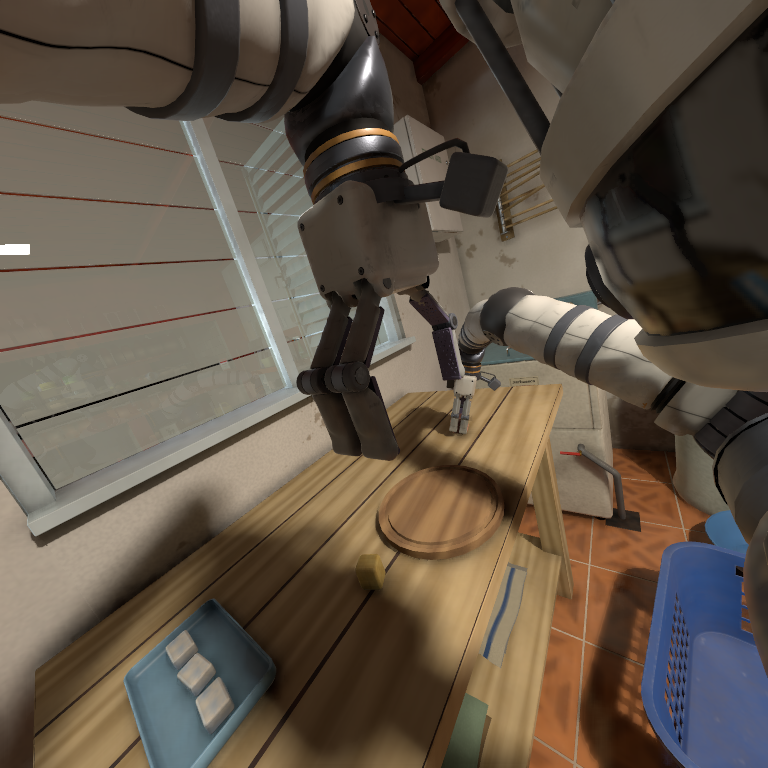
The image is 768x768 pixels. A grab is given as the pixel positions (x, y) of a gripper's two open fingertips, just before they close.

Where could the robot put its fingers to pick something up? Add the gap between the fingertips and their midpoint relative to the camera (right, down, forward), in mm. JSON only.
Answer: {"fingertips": [[357, 596], [385, 560]], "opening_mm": 65, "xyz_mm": [-18, 289, 430]}

